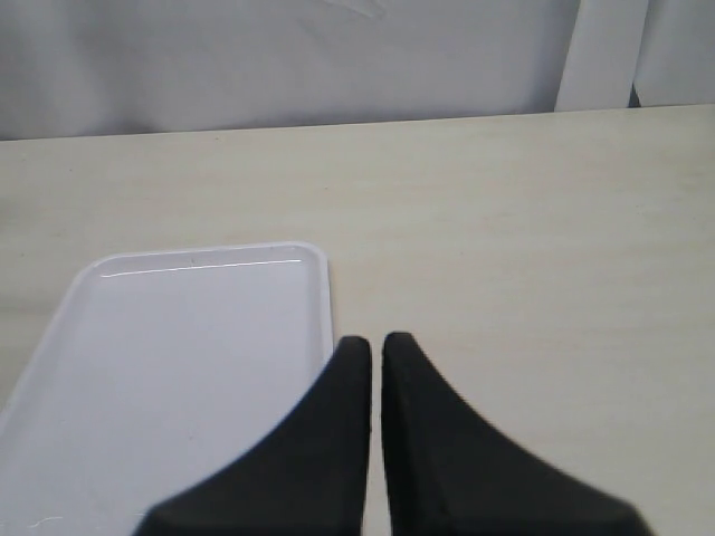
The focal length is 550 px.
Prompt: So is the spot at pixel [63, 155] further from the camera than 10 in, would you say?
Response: Yep.

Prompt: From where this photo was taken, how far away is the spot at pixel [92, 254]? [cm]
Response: 48.3 cm.

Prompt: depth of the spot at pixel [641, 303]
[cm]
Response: 40.2 cm.

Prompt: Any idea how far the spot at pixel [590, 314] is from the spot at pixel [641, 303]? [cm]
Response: 4.2 cm.

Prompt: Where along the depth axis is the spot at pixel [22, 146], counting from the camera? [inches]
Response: 27.2 in.

